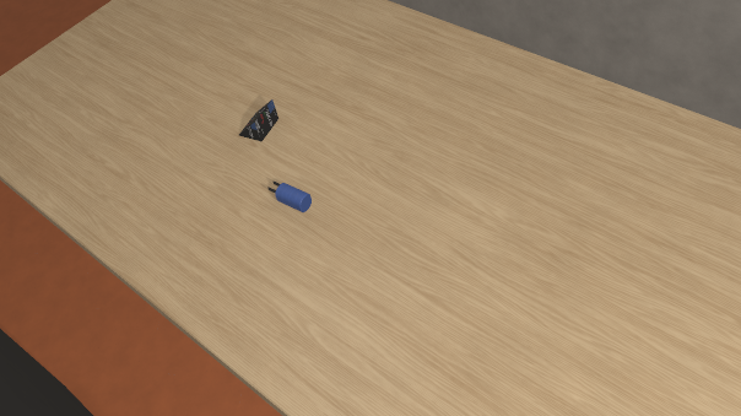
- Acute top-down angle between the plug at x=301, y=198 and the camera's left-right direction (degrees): 33 degrees
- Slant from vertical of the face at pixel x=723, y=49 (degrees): 0 degrees
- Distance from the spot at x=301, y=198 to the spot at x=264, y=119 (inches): 7.2 in
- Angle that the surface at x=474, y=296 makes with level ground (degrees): 0 degrees
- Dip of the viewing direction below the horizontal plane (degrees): 50 degrees
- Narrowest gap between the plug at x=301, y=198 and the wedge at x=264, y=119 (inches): 4.4 in
